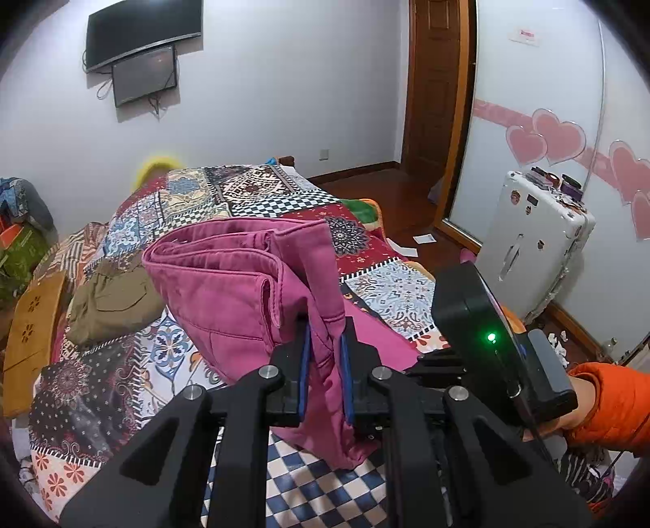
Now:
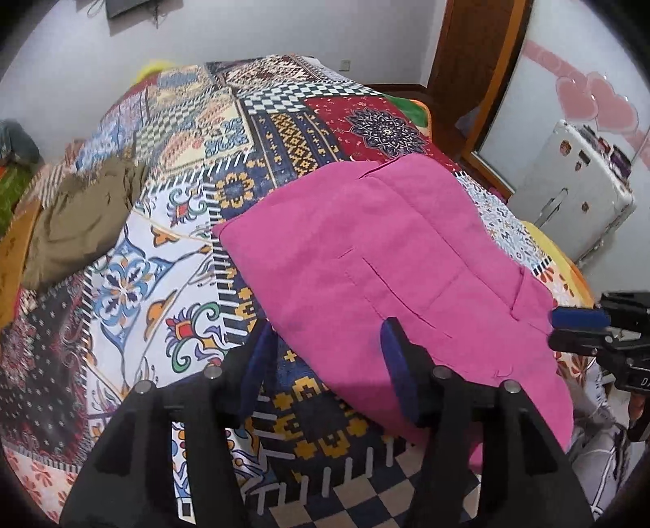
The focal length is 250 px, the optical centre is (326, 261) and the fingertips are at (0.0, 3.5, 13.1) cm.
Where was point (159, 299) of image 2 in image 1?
[198, 350]
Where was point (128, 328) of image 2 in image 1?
[176, 367]
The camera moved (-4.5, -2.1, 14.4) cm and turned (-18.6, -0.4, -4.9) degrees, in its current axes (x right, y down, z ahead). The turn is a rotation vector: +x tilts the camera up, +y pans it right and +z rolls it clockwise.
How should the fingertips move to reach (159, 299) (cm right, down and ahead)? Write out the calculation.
In image 1: (198, 350)
Lens distortion: large, but it mostly cancels out here
With the camera's turn undone = (198, 350) rotated by (18.6, 0.4, 4.9) degrees = (203, 255)
Parallax in x = 203 - 159 = 44 px
Pixels from centre = 203 - 326 = -123 px
Depth = (focal length · move right - pixels from centre · move ahead) / parallax = (250 · (-4.5) - (-123) · 14.4) / 44 = (-1125 - (-1771.2)) / 44 = 646.2 / 44 = 14.7 cm
Right of the camera ≈ -11.8 cm
Down from the camera ≈ 2.7 cm
Offset = (right, down, depth) - fingertips = (-11.8, 2.7, 14.7) - (0.0, 3.5, 13.1) = (-11.8, -0.8, 1.6) cm
Would closing now pinch that exact spot? no
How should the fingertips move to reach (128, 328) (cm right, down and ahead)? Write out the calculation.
In image 1: (176, 367)
Lens distortion: too large to triangulate
Estimated depth ≈ 14.2 cm
Right of the camera ≈ -15.1 cm
Down from the camera ≈ 5.1 cm
Offset = (right, down, depth) - fingertips = (-15.1, 5.1, 14.2) - (0.0, 3.5, 13.1) = (-15.1, 1.6, 1.1) cm
Would closing now pinch that exact spot? no
